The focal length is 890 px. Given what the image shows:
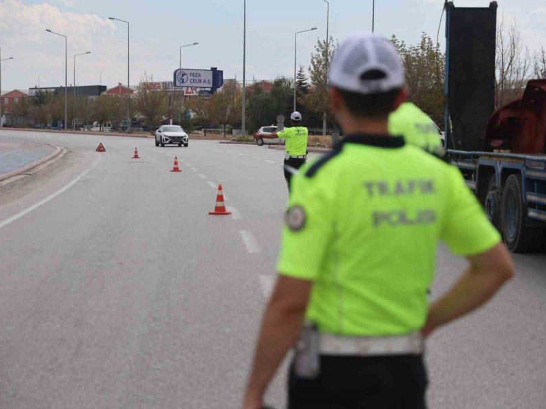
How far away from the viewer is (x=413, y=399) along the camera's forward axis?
7.56ft

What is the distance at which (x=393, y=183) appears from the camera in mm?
2222

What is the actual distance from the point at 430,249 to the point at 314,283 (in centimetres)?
33

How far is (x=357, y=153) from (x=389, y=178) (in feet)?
0.33

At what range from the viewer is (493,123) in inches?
476

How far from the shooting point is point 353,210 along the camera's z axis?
7.16 feet

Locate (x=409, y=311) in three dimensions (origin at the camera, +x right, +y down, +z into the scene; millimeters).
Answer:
(349, 274, 2286)

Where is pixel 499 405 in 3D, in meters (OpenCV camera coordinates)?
(1.23, 1.09, 4.84)

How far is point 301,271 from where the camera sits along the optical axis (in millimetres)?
2122

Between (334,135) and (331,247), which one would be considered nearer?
(331,247)

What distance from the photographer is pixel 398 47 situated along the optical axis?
160 ft

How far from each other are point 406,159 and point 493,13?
11.3m

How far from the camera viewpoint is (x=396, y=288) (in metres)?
2.25

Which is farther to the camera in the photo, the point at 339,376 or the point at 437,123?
the point at 437,123

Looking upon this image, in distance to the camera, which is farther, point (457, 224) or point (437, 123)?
point (437, 123)

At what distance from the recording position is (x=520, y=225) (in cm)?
1023

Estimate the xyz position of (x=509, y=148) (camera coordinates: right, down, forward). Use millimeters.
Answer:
(3188, -759, 12016)

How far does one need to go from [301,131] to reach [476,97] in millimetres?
3094

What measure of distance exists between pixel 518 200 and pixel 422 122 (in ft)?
18.6

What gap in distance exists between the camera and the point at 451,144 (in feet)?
43.1

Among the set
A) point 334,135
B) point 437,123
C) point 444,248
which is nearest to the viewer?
point 444,248

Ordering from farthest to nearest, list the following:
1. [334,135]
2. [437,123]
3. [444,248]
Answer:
[334,135]
[437,123]
[444,248]

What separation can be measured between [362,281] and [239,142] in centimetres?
6605
